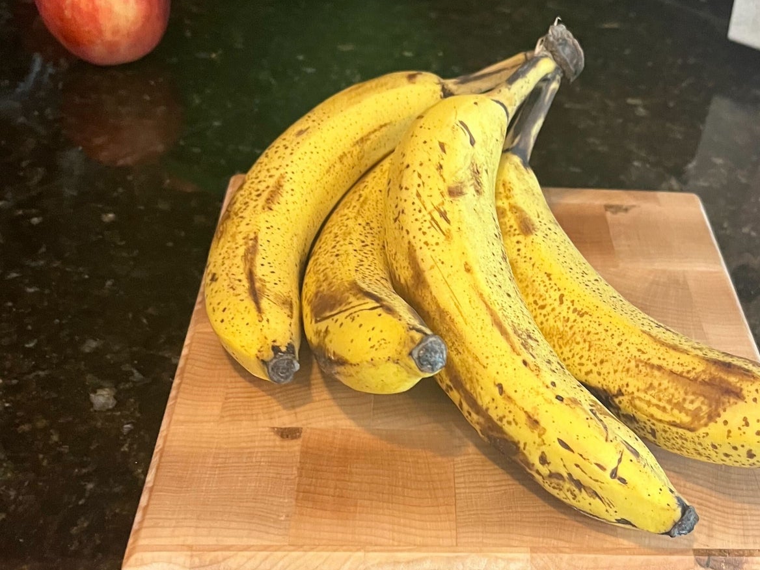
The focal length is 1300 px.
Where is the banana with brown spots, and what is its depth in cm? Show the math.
Location: (498, 316)
Edge pixels: (420, 117), (604, 519)
Size in the image = √((604 − 420)² + (519 − 117)²) = 442 px
True size ≈ 16.8 cm
Depth = focal length × true size / size in the image = 1300 × 16.8 / 442 = 49.4 cm
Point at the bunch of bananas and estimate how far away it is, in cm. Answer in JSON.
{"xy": [487, 295], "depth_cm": 49.9}
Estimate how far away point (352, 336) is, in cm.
48.9
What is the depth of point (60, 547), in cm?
49.8
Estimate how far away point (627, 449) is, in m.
0.468
